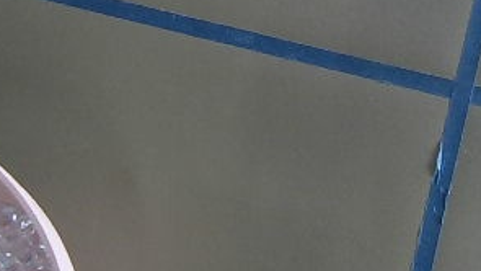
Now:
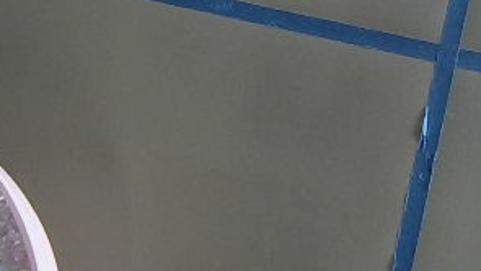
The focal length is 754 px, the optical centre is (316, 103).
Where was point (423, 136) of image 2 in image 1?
[437, 170]
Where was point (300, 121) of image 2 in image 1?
[318, 153]
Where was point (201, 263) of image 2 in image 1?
out of view
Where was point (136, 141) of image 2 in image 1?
[156, 169]
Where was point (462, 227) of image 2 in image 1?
[474, 261]
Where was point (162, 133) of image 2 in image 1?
[182, 161]
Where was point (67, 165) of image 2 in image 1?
[89, 191]
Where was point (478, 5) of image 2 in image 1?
out of view
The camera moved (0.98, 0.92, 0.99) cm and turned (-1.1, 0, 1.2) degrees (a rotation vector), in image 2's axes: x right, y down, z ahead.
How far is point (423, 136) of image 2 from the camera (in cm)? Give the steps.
In image 1: (437, 170)
Lens distortion: small
Without the rotation = (437, 170) rotated by (1.1, 0, -1.2) degrees = (438, 153)
Shift in y = 153 - 136 = 17 px
Pixels from centre = 153 - 103 = 50 px
Depth = (focal length * move down - pixels from centre * move ahead) / shift = (754 * 0.92 - 50 * 0.99) / 17 = (693.68 - 49.5) / 17 = 644.18 / 17 = 37.9 cm
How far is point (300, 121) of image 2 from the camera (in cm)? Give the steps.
In image 1: (318, 153)
Lens distortion: small
Without the rotation = (318, 153) rotated by (1.1, 0, -1.2) degrees = (319, 138)
Shift in x = 319 - 300 = 19 px
Pixels from centre = 319 - 316 = 3 px
Depth = (focal length * move right - pixels from centre * move ahead) / shift = (754 * 0.98 - 3 * 0.99) / 19 = (738.92 - 2.97) / 19 = 735.95 / 19 = 38.7 cm
